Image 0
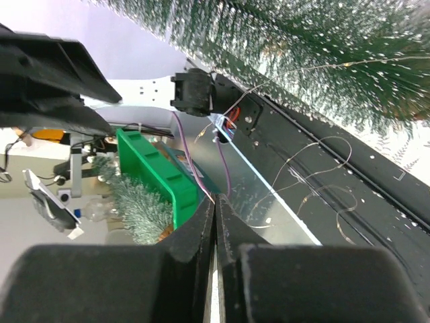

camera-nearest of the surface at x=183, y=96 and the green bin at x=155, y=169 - The surface at x=183, y=96.
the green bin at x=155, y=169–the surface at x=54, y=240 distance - 182 cm.
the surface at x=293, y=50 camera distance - 21 cm.
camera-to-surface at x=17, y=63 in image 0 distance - 22 cm.
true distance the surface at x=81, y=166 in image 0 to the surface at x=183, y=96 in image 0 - 48 cm.
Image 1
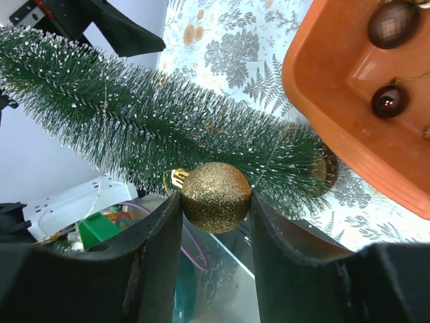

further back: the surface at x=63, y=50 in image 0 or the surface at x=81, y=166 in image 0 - The surface at x=81, y=166 in image 0.
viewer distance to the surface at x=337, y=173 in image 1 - 37 cm.
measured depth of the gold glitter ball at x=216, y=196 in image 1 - 13 cm.
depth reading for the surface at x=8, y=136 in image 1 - 64 cm.
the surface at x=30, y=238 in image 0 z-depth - 191 cm.
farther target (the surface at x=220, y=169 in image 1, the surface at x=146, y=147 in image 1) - The surface at x=146, y=147 in image 1.
